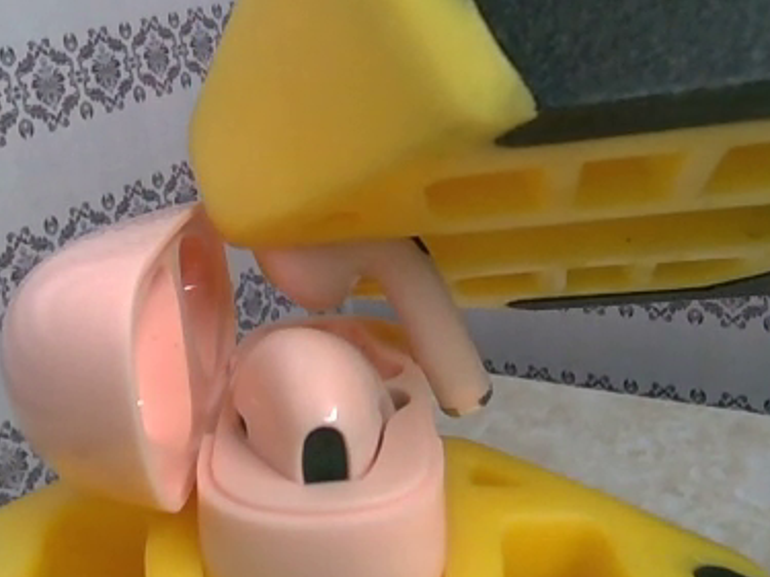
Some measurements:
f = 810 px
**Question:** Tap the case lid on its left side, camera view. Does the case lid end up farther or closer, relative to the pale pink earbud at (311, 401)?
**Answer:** closer

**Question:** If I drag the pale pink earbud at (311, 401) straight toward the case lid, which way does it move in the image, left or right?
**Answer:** left

